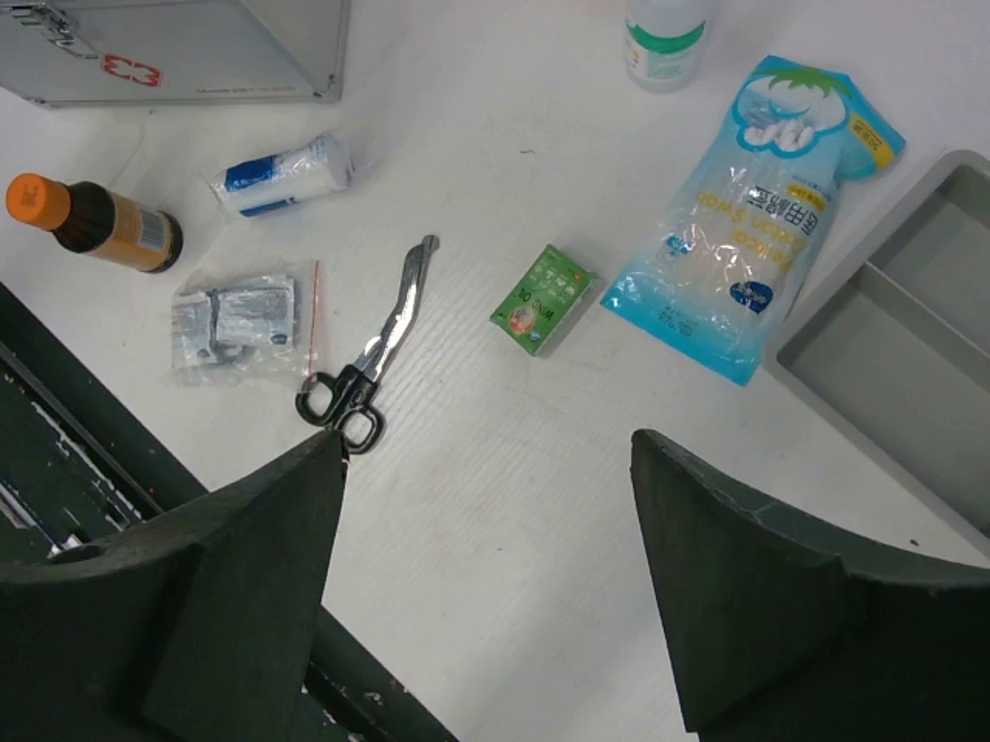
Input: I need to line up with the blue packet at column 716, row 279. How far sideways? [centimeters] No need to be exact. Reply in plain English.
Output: The left/right gap between the gripper fingers and the blue packet at column 716, row 279 measures 13 cm to the right.
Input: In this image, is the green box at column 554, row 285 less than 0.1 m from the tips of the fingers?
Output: nope
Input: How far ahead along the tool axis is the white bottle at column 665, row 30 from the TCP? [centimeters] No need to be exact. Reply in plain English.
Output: Only counting the approach direction, the white bottle at column 665, row 30 is forward of the fingertip plane by 24 cm.
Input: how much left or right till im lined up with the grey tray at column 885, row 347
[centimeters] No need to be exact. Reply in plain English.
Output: I need to move sideways to line up with the grey tray at column 885, row 347, and the move is 21 cm to the right.
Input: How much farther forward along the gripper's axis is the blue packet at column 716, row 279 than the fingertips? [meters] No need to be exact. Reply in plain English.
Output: The remaining forward travel before the fingers are even with the blue packet at column 716, row 279 is 0.17 m.
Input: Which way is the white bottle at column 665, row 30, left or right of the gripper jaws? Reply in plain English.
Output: Relative to the gripper, the white bottle at column 665, row 30 is on the right.
